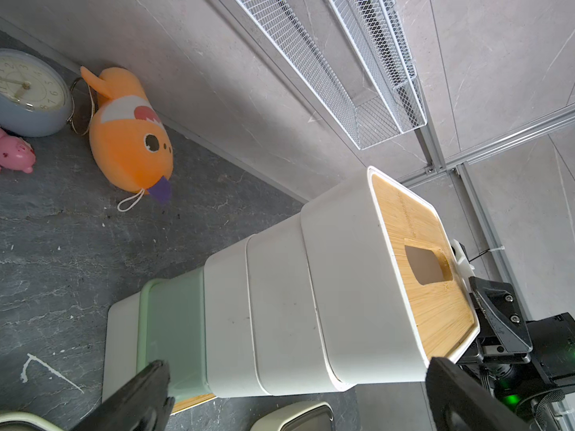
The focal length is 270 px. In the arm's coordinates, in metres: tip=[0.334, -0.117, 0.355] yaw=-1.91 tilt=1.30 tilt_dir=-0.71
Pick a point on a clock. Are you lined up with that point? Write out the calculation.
Clock: at (17, 91)
Going straight down, the gripper lands at: (42, 415)
Offset right in the picture ≈ -0.154 m
Offset up in the picture ≈ 0.275 m
Picture right, in the arm's axes = (cos(yaw), sin(yaw)) = (cos(-1.91), sin(-1.91)) = (-0.333, -0.943)
Picture up, in the arm's axes = (-sin(yaw), cos(yaw)) = (0.943, -0.333)
Move = offset right × picture right + offset up × picture up = -0.154 × (-0.333, -0.943) + 0.275 × (0.943, -0.333) = (0.311, 0.054) m
Target = tip + move = (0.334, -0.117) + (0.311, 0.054) = (0.645, -0.063) m
Distance to move = √(0.311² + 0.054²) = 0.316 m
Lined up (within 0.02 m)? 0.316 ≥ 0.02, so no
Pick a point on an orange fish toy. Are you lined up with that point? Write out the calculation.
Orange fish toy: at (131, 143)
Going straight down, the gripper lands at: (42, 415)
Offset right in the picture ≈ -0.046 m (measured in the arm's xy plane; from this camera angle, the point appears right of the landing spot)
Offset up in the picture ≈ 0.269 m
Picture right, in the arm's axes = (cos(yaw), sin(yaw)) = (cos(-1.91), sin(-1.91)) = (-0.333, -0.943)
Picture up, in the arm's axes = (-sin(yaw), cos(yaw)) = (0.943, -0.333)
Move = offset right × picture right + offset up × picture up = -0.046 × (-0.333, -0.943) + 0.269 × (0.943, -0.333) = (0.269, -0.046) m
Target = tip + move = (0.334, -0.117) + (0.269, -0.046) = (0.603, -0.163) m
Distance to move = √(0.269² + (-0.046)²) = 0.273 m
Lined up (within 0.02 m)? 0.273 ≥ 0.02, so no
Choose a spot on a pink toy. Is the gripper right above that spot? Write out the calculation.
Pink toy: at (4, 149)
Going straight down, the gripper lands at: (42, 415)
Offset right in the picture ≈ -0.133 m
Offset up in the picture ≈ 0.219 m
Picture right, in the arm's axes = (cos(yaw), sin(yaw)) = (cos(-1.91), sin(-1.91)) = (-0.333, -0.943)
Picture up, in the arm's axes = (-sin(yaw), cos(yaw)) = (0.943, -0.333)
Move = offset right × picture right + offset up × picture up = -0.133 × (-0.333, -0.943) + 0.219 × (0.943, -0.333) = (0.251, 0.052) m
Target = tip + move = (0.334, -0.117) + (0.251, 0.052) = (0.585, -0.065) m
Distance to move = √(0.251² + 0.052²) = 0.256 m
Lined up (within 0.02 m)? 0.256 ≥ 0.02, so no
